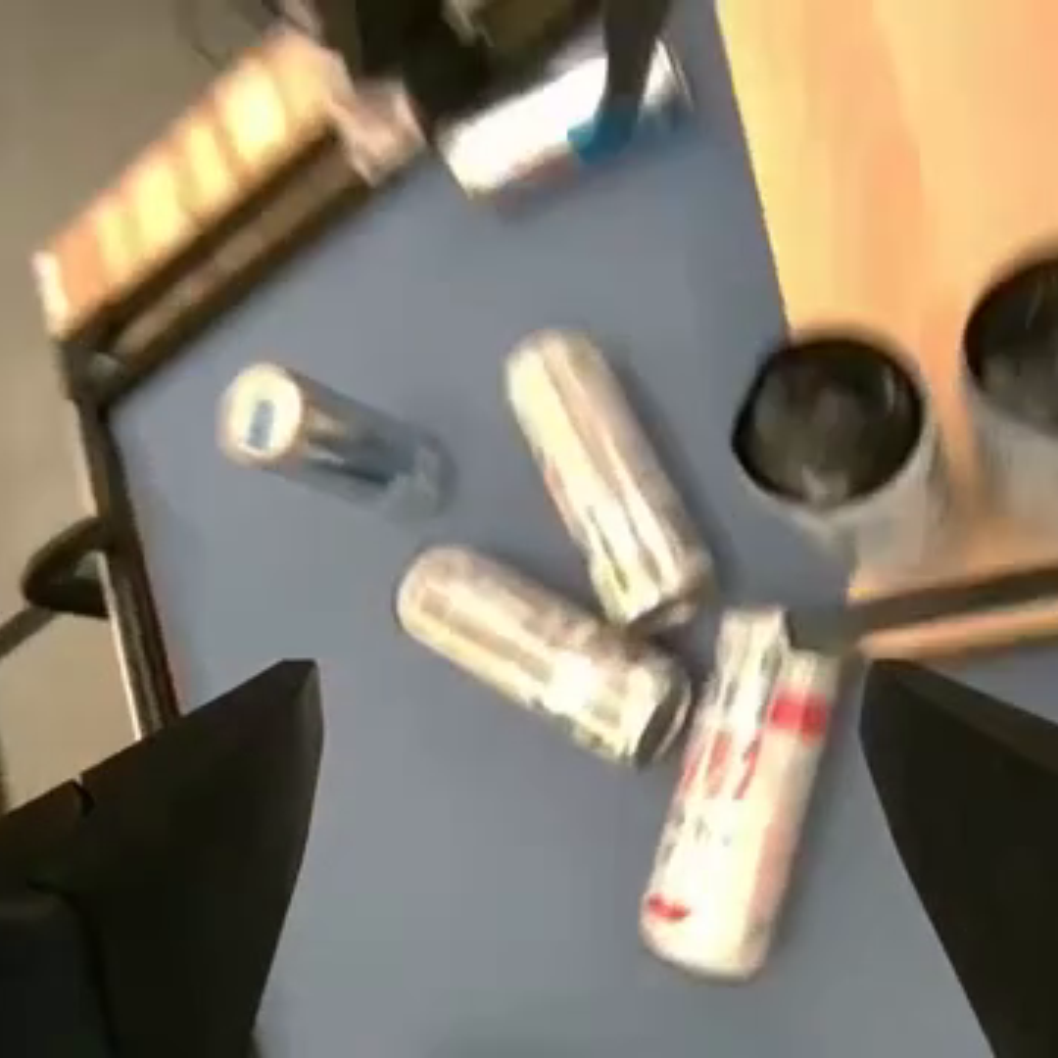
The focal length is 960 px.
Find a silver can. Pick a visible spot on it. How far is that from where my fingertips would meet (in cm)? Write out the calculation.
Where the fingertips would meet: pixel (594, 704), depth ≈ 11.0 cm
Silver can: pixel (298, 430), depth ≈ 46.0 cm
Ahead = object depth - fingertip depth = 46.0 - 11.0 = 35.0 cm
Right of the fingertips ≈ -11.0 cm
Down from the fingertips ≈ -7.1 cm
Total distance = √(ahead² + right² + down²) = √(35.0² + (-11.0)² + (-7.1)²) = 37.4 cm
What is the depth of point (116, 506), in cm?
69.2
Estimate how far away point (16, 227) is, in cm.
231.7
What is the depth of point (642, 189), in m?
0.544
